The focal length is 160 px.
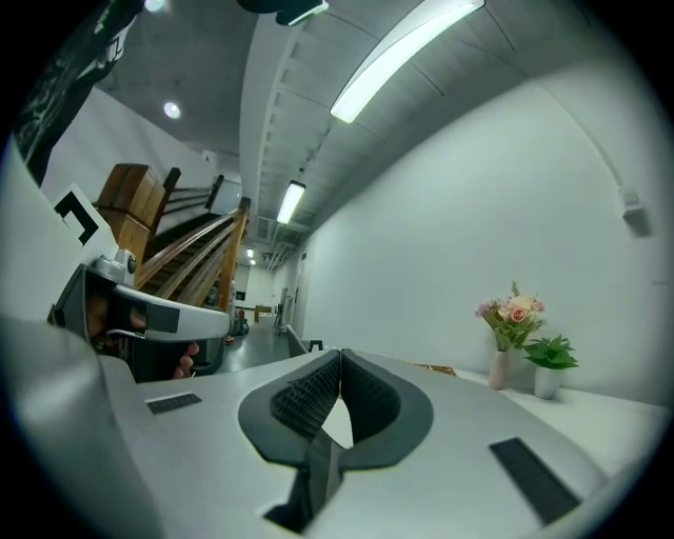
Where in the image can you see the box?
(439,370)

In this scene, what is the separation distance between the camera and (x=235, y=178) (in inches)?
177.52

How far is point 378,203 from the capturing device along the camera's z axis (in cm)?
134.9

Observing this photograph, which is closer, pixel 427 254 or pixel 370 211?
pixel 427 254

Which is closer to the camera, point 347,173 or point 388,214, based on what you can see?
point 388,214

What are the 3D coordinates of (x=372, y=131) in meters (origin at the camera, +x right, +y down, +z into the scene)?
(0.313, -1.438, 1.292)

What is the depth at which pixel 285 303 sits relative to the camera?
4.00 meters

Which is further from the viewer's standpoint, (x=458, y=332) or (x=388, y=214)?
(x=388, y=214)

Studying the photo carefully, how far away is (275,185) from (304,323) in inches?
92.94

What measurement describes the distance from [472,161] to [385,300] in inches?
39.83

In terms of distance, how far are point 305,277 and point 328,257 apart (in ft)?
3.27

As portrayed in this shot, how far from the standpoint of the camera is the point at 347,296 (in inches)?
61.34

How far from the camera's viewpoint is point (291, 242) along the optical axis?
13.918 ft

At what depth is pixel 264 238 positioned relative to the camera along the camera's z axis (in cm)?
427.6

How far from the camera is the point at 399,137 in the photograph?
3.913 feet

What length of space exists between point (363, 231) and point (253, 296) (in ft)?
14.03

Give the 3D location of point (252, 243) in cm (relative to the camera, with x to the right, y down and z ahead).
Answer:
(-261.3, -85.9, 430.4)

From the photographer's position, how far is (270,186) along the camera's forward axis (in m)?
2.37

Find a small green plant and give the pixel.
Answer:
(549, 356)
